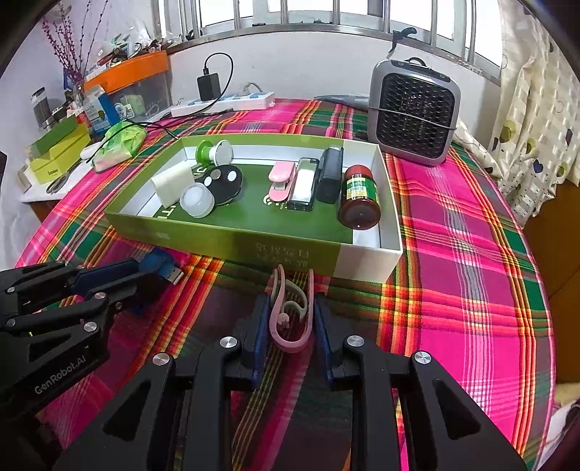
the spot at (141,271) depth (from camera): 13.0 centimeters
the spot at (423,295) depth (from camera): 13.1 centimeters
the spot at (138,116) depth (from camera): 46.8 centimeters
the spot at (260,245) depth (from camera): 13.3 centimeters
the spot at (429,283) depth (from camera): 13.7 centimeters
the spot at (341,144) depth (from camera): 21.2 centimeters
